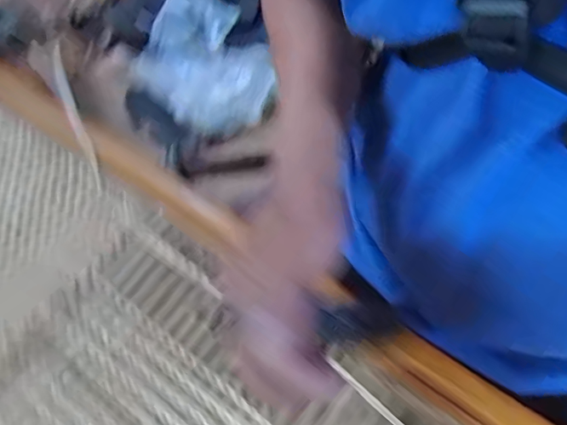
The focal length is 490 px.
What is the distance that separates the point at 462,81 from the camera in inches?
9.66

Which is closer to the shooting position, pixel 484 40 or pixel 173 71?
pixel 484 40

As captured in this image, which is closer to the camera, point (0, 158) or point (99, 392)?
point (99, 392)

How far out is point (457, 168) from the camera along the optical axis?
261 mm

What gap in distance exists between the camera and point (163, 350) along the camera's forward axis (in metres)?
0.390

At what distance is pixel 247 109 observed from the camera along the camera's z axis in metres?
0.636

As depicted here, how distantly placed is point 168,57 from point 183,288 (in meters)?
0.395

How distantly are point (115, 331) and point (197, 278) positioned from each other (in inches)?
2.87

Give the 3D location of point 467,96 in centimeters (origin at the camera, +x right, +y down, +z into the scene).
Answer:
(9.7, -6.1, 24.6)

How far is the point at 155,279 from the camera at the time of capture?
0.421 metres

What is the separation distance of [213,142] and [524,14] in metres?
0.472

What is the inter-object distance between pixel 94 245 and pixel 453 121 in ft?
1.075

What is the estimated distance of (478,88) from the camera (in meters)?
0.239

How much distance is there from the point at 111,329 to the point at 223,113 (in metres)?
0.317

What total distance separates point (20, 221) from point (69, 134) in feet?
1.615

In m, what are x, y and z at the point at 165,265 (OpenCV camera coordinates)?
(-0.093, 0.043, 0.425)

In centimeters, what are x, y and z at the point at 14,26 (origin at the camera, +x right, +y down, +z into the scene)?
(-49.4, -34.9, 103.0)

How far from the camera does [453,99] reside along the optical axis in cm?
25.4

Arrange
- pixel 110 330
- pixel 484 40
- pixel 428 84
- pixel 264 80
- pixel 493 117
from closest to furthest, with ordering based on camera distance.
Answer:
pixel 484 40 → pixel 493 117 → pixel 428 84 → pixel 110 330 → pixel 264 80

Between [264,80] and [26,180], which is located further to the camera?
[264,80]

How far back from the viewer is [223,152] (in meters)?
0.619

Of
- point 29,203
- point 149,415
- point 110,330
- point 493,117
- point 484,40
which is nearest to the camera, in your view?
point 484,40

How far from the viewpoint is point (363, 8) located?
25.6 cm
